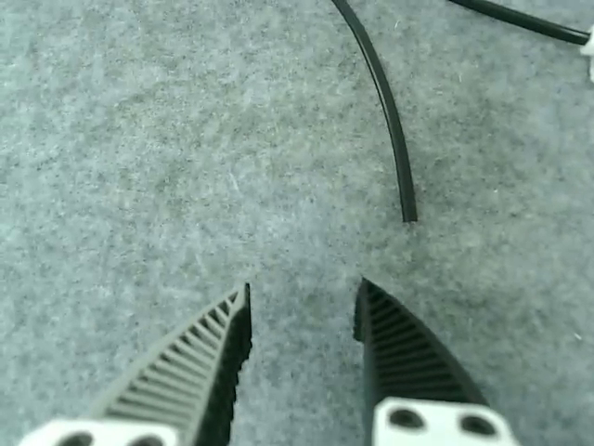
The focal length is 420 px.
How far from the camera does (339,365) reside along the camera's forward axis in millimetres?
149

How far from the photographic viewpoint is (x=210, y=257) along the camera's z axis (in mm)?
163

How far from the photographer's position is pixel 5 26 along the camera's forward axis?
0.203 m

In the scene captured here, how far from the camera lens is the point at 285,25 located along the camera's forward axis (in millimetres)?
192

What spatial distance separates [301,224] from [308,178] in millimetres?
19

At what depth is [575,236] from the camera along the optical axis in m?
0.157

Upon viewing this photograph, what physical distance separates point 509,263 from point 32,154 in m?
0.199

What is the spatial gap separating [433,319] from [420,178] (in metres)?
0.054

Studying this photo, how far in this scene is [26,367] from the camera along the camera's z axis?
0.155 m

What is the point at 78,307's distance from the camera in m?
0.161

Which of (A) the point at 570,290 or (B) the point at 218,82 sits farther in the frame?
(B) the point at 218,82

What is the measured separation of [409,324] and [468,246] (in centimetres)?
6.6

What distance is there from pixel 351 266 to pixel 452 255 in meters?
0.038

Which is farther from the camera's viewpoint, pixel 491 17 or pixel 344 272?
pixel 491 17

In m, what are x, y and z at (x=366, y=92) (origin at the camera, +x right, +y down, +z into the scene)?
(0.030, -0.056, 0.179)

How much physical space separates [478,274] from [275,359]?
0.265 feet

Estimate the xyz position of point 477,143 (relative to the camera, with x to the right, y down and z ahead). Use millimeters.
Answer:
(74, -32, 170)

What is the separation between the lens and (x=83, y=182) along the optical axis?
0.575ft

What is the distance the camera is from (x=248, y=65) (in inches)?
7.35

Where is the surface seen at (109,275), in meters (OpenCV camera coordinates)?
(-0.072, 0.020, 0.163)

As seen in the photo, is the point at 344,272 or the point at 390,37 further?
the point at 390,37
